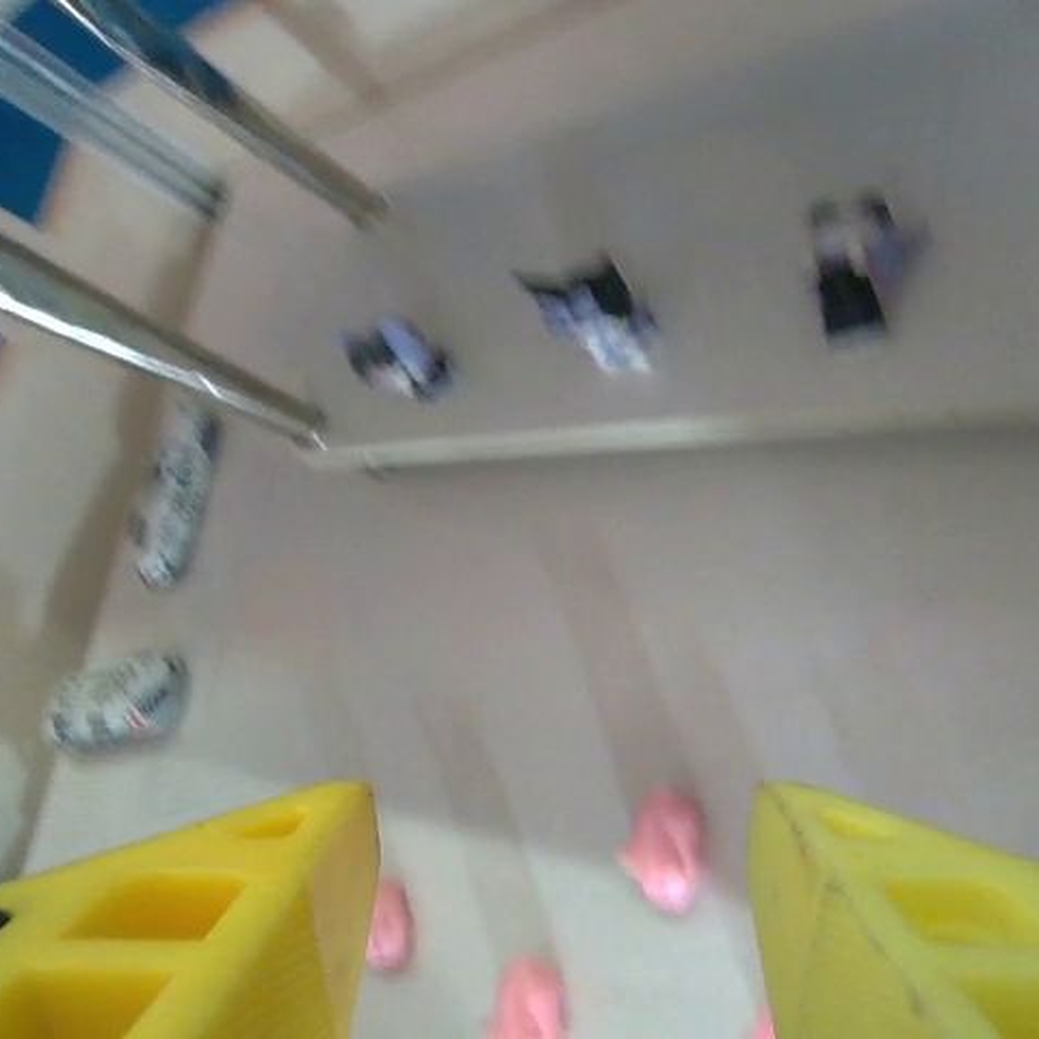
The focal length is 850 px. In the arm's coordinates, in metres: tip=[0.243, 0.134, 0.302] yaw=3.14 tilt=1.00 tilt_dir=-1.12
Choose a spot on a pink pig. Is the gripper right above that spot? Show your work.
Pink pig: at (665, 853)
Where the gripper would land: (995, 859)
Gap right in the picture ≈ -0.127 m
Gap up in the picture ≈ 0.003 m
Picture right, in the arm's axes = (cos(yaw), sin(yaw)) = (cos(3.14), sin(3.14)) = (-1.000, 0.002)
Picture up, in the arm's axes = (-sin(yaw), cos(yaw)) = (-0.002, -1.000)
Move = gap right * picture right + gap up * picture up = -0.127 * (-1.000, 0.002) + 0.003 * (-0.002, -1.000) = (0.127, -0.003) m
New position = tip + move = (0.243, 0.134) + (0.127, -0.003) = (0.370, 0.131) m
Length of the move = sqrt(0.127^2 + (-0.003)^2) = 0.127 m
Lined up (within 0.02 m)? 0.127 >= 0.02, so no
